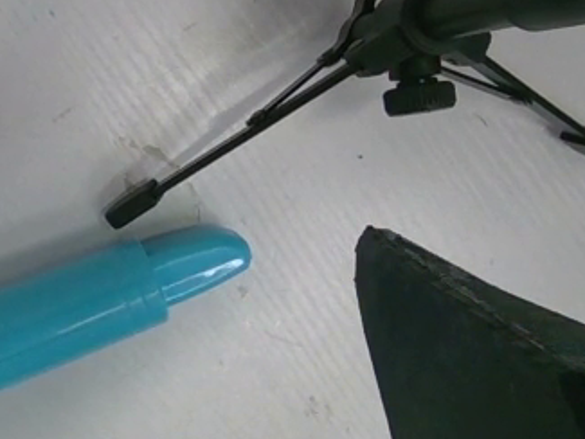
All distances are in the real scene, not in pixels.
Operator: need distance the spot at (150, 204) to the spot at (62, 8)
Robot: 8.0 cm
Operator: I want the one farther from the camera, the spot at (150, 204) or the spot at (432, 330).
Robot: the spot at (150, 204)
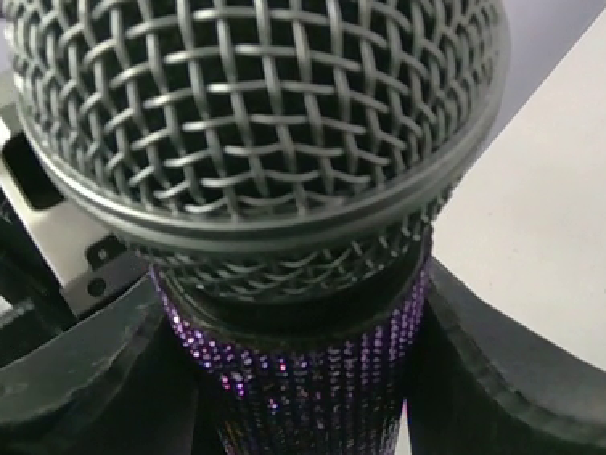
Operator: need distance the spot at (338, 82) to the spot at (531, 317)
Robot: 56.9 cm
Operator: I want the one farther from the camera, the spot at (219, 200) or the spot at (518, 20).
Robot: the spot at (518, 20)
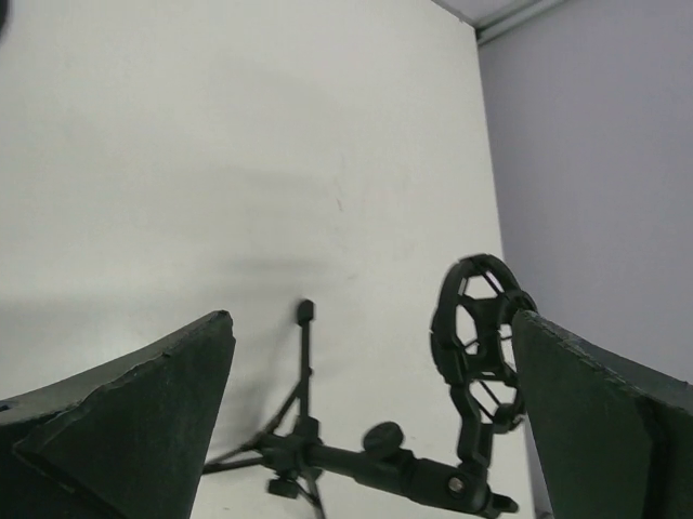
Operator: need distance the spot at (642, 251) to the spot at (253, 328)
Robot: 47.4 cm
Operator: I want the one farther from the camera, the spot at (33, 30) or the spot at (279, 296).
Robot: the spot at (279, 296)
